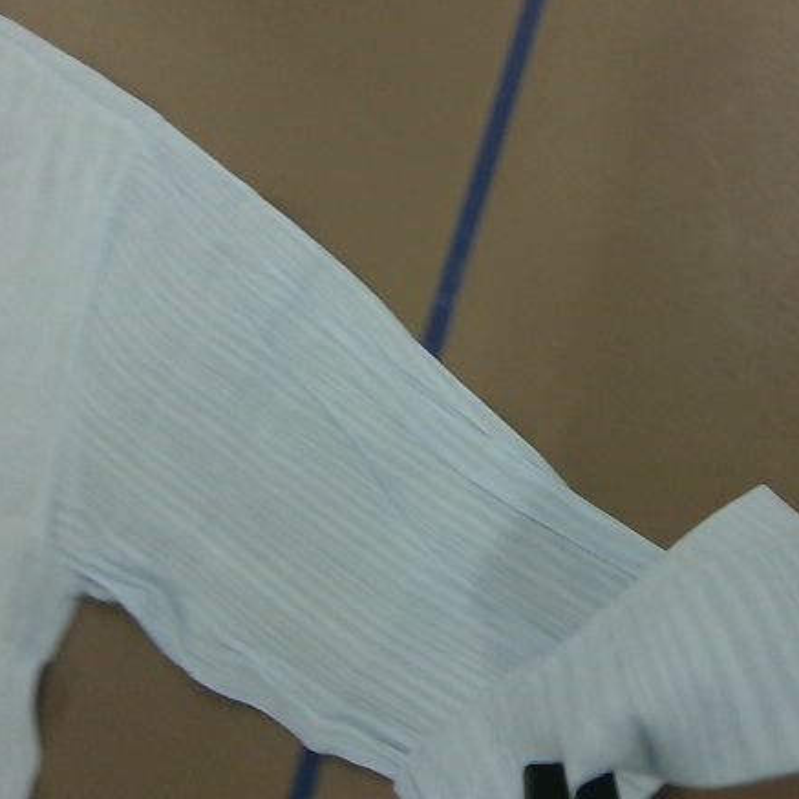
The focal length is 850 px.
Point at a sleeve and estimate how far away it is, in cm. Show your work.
Position in the image: (313, 516)
Opposite edges: (148, 631), (410, 338)
Size in the image = sqrt((410 - 148)^2 + (631 - 338)^2) = 393 px
Physical size ≈ 15.9 cm
Depth = focal length * physical size / size in the image = 850 * 15.9 / 393 = 34.4 cm
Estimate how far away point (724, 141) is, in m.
0.343
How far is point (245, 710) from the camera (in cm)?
32.7
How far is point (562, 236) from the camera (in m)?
0.348
